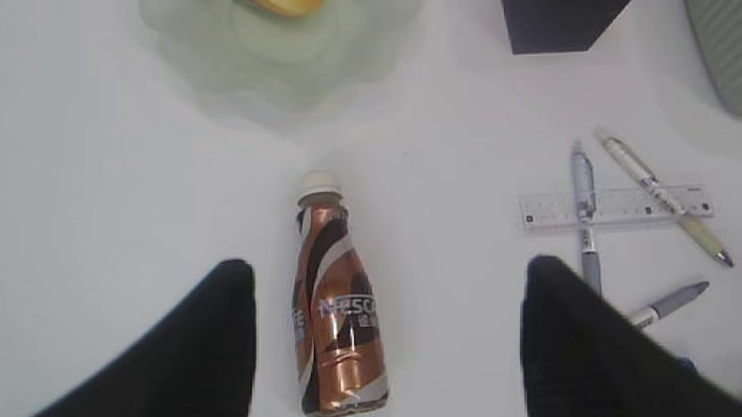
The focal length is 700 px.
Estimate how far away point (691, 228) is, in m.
0.576
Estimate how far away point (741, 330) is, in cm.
55.3
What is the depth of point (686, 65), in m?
0.646
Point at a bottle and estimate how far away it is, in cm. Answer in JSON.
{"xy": [337, 304], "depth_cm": 46.3}
